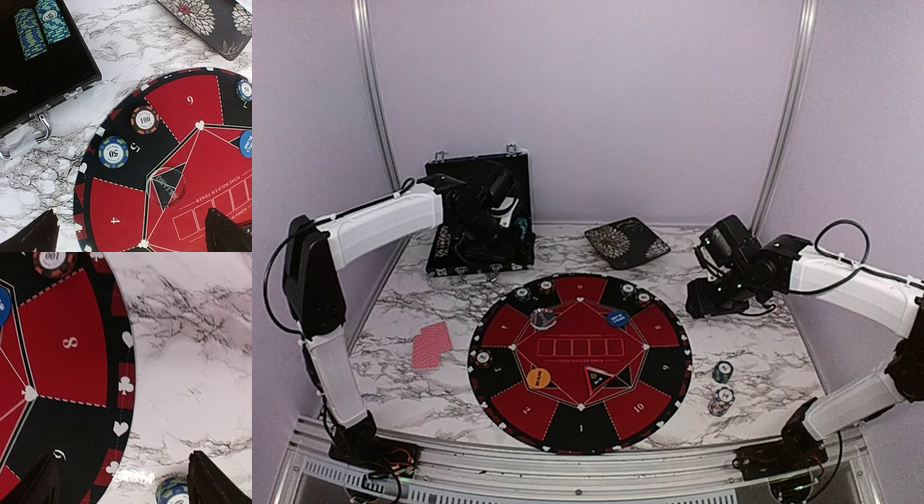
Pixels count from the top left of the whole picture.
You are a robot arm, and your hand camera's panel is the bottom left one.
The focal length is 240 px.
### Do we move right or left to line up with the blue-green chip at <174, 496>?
right

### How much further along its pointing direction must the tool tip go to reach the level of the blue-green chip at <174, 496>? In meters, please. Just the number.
0.043

